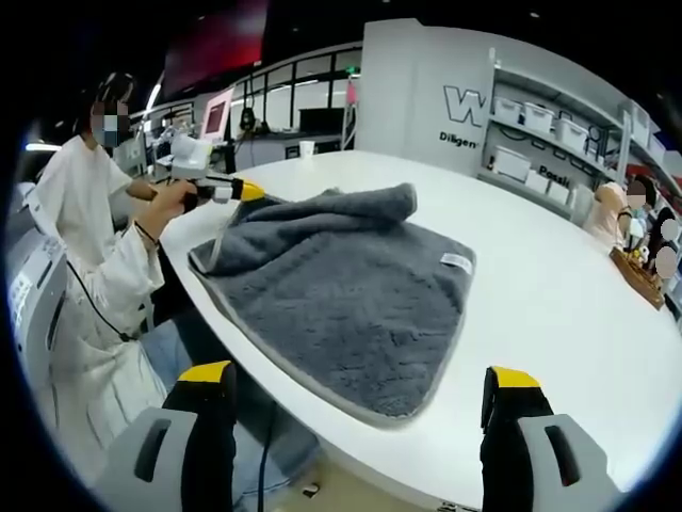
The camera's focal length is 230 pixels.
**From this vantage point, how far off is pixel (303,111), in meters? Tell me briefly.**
Pixel (303,111) has a depth from the camera of 3.116 meters.

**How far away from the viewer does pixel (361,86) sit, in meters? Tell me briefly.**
Pixel (361,86) lies at roughly 2.248 meters from the camera.

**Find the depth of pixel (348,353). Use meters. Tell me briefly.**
Measured from the camera, pixel (348,353) is 0.188 meters away.

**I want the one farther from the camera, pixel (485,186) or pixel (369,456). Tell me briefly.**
Of pixel (485,186) and pixel (369,456), the one with the larger depth is pixel (485,186).

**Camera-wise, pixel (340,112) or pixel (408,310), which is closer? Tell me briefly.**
Of pixel (408,310) and pixel (340,112), the one nearer the lens is pixel (408,310).

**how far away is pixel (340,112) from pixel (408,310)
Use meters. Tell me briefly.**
Taking depth into account, pixel (408,310) and pixel (340,112) are 3.261 meters apart.

